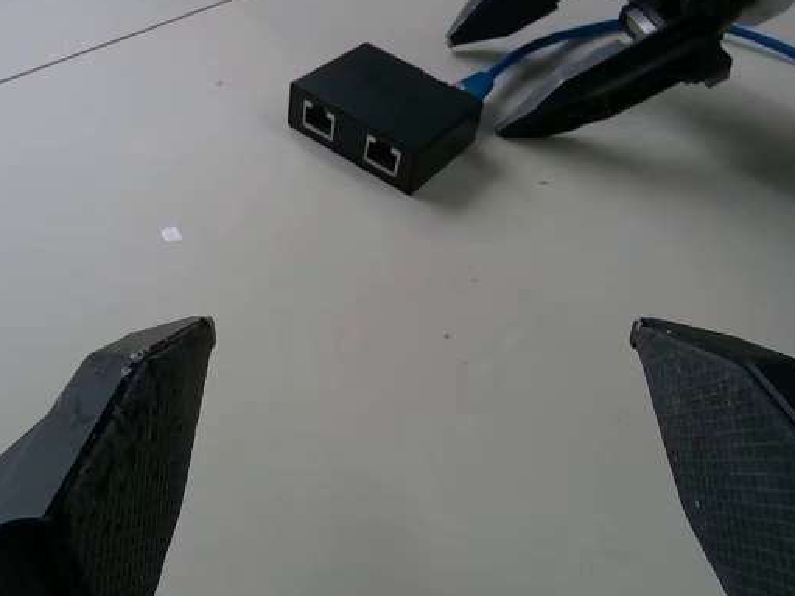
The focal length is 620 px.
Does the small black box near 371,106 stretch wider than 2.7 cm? yes
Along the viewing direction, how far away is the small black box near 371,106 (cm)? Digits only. 22.6
